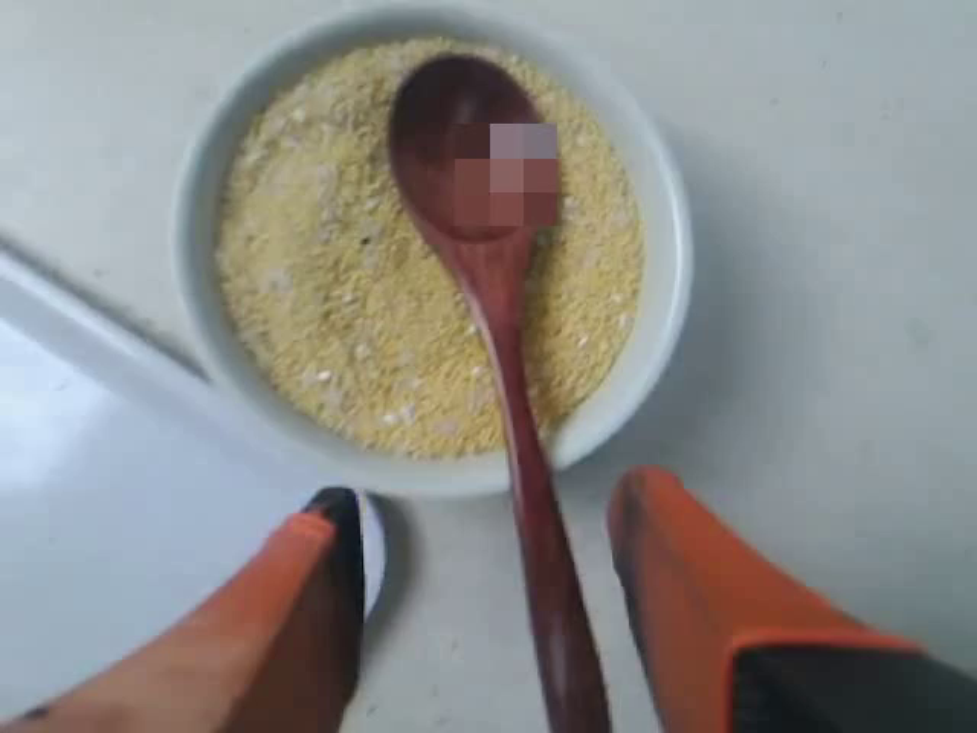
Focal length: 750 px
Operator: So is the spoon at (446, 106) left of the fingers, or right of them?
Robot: Left.
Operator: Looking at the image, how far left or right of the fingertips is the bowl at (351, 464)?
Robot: Left: 3.3 cm.
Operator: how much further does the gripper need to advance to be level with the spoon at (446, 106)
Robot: 9.8 cm.
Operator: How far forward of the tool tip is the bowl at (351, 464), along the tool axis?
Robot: 5.7 cm.
